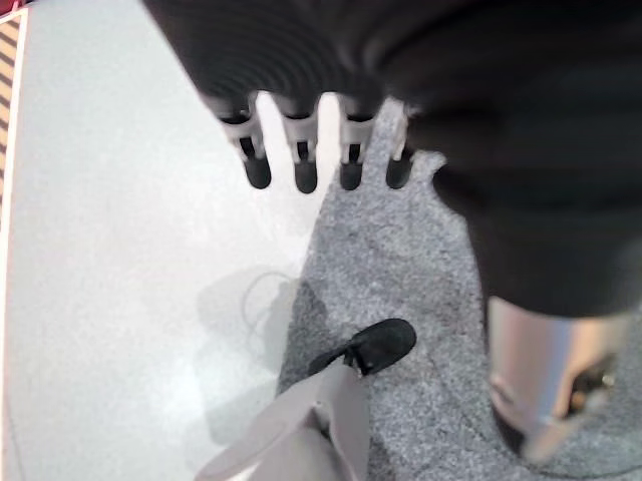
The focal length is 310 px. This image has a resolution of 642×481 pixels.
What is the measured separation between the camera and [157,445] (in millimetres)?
570

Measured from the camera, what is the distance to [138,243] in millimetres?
647

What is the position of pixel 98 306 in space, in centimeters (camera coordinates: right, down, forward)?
(-45.2, 9.1, 62.5)

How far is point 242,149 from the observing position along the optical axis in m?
0.139

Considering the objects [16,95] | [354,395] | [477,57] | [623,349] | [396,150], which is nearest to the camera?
[477,57]

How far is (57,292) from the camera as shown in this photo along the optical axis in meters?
0.637

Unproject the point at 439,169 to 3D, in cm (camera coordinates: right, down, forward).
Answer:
(2.1, -1.7, 6.0)

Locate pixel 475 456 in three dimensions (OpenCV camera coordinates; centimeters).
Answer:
(24.4, 32.7, 53.0)

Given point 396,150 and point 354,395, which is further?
point 354,395

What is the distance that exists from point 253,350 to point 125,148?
0.521 m

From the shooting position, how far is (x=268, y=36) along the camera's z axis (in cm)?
6.5

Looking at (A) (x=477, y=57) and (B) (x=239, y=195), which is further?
(B) (x=239, y=195)

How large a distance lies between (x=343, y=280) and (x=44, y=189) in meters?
0.677

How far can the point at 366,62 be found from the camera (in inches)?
2.36

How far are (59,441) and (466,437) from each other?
73.0 centimetres

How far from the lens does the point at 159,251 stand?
641mm

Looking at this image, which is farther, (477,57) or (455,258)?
(455,258)

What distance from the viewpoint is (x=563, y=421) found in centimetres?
4.6

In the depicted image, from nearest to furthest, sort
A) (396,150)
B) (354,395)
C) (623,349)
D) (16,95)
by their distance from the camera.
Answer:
(396,150) < (354,395) < (623,349) < (16,95)

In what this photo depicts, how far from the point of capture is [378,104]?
0.344 feet

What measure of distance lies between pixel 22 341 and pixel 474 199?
862 millimetres

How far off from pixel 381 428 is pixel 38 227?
799 millimetres

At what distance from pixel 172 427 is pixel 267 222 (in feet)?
1.357
